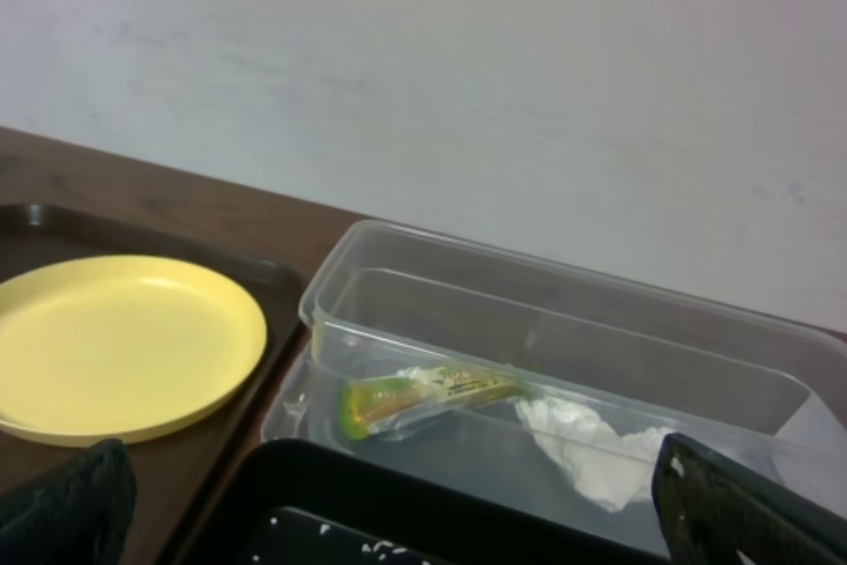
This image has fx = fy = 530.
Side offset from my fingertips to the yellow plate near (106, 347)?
18.3 cm left
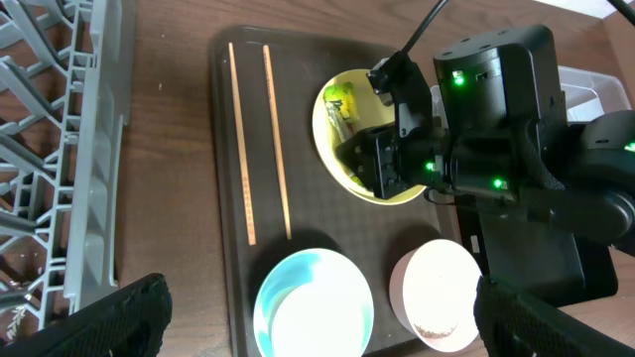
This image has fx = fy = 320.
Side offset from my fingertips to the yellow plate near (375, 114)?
7.7 cm right
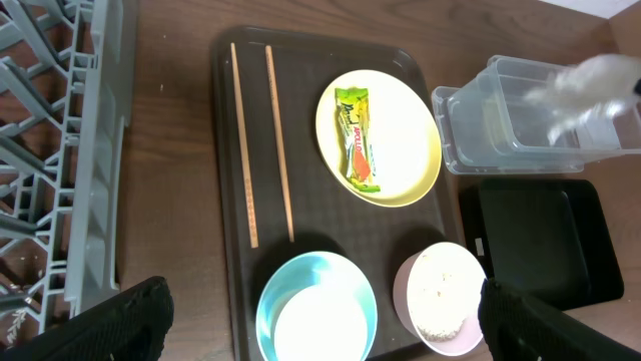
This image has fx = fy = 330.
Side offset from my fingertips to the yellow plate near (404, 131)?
11.4 cm right
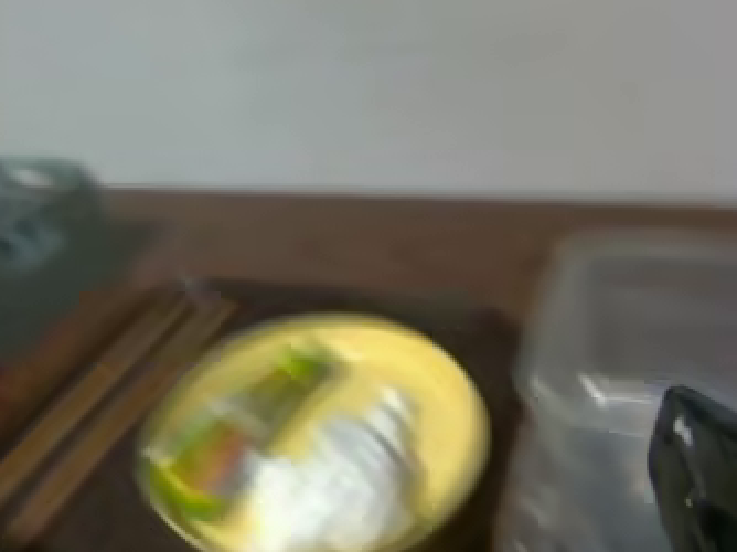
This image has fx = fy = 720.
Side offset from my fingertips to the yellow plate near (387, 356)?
6.2 cm right
